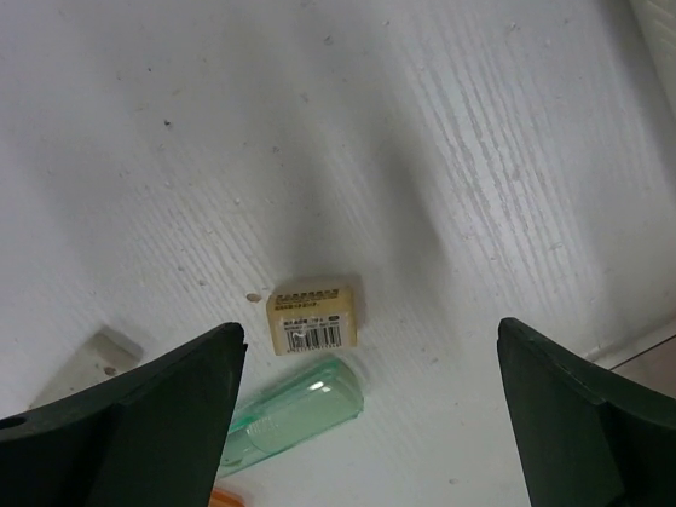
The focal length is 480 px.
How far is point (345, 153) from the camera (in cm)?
17.2
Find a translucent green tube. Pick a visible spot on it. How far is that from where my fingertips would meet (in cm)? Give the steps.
Where the fingertips would meet: at (370, 330), depth ≈ 14.9 cm
Translucent green tube: at (318, 398), depth ≈ 19.9 cm
Forward = object depth - fingertip depth = 19.9 - 14.9 = 5.0 cm
Right of the fingertips ≈ -2.3 cm
Down from the fingertips ≈ 3.5 cm
Distance = √(forward² + right² + down²) = √(5.0² + (-2.3)² + 3.5²) = 6.5 cm
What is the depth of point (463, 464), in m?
0.225
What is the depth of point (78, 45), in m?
0.155
